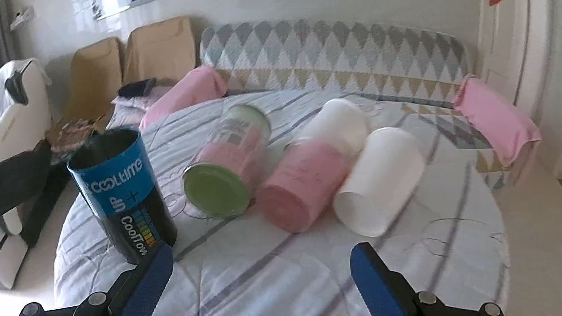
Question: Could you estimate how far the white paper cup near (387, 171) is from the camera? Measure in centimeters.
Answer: 19.9cm.

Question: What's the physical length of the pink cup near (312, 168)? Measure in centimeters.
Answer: 8.8cm.

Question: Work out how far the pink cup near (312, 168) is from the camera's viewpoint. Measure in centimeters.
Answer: 21.4cm.

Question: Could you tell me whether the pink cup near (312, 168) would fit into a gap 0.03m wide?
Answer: No.

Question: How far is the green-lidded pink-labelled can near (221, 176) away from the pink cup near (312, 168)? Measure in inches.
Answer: 3.0in.

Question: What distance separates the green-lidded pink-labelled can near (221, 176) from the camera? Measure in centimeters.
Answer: 22.0cm.

